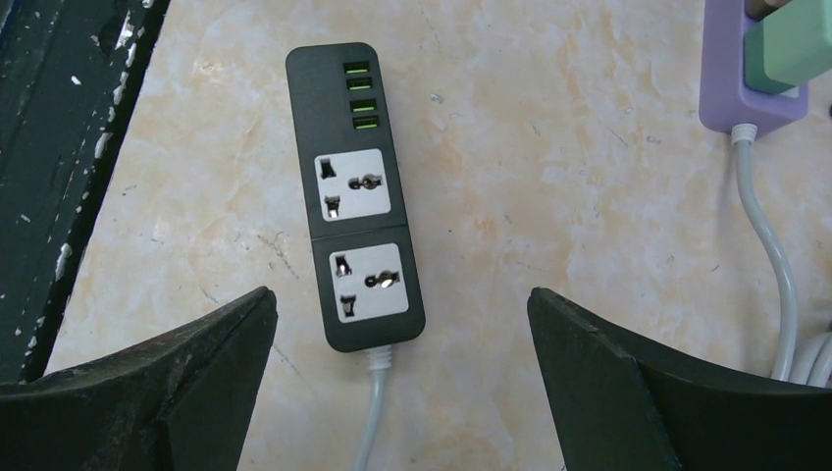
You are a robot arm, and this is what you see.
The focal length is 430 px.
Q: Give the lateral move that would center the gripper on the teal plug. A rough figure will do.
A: right: 21 centimetres
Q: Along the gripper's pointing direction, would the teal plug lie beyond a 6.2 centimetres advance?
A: yes
